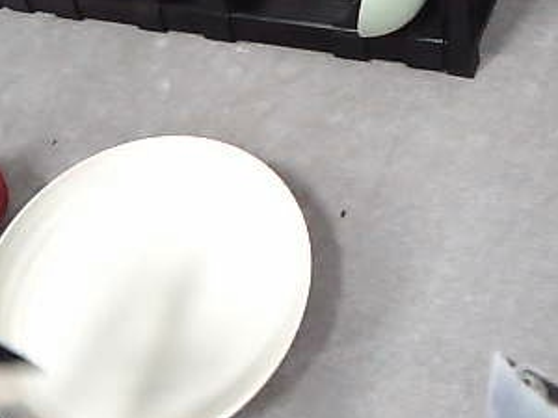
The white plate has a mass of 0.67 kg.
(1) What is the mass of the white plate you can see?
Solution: 0.67 kg
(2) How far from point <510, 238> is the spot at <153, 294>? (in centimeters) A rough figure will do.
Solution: 20 cm
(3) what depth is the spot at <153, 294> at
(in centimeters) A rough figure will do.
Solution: 48 cm
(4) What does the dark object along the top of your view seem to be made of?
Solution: It seems to be made of black plastic.
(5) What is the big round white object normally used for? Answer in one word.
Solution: Serving
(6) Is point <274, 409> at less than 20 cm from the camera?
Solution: Nope
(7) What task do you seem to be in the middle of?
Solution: Possibly handling or racking dishes
